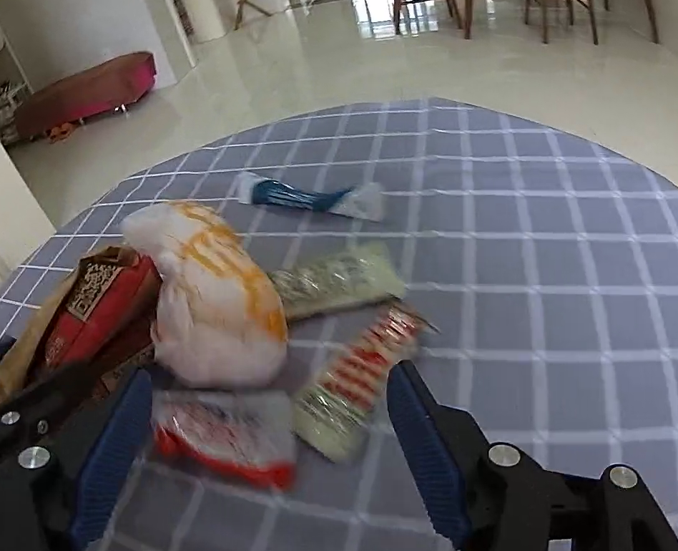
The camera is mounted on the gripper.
Input: Point (x=445, y=366) and point (x=448, y=91): distance in feet? No need to be exact. Answer in JSON.
Output: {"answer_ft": 7}
Input: Point (x=104, y=3) or point (x=622, y=84): which one is nearer the camera? Answer in JSON.
Output: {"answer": "point (x=622, y=84)"}
Input: Give the depth of point (x=448, y=91) relative to the camera. (Unit: feet) No need to be exact. Answer in JSON.
Output: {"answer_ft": 6}
Input: Along the viewing direction, how far away is point (x=578, y=75) in feet? No need to be exact. Answer in JSON.
Output: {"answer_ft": 6}
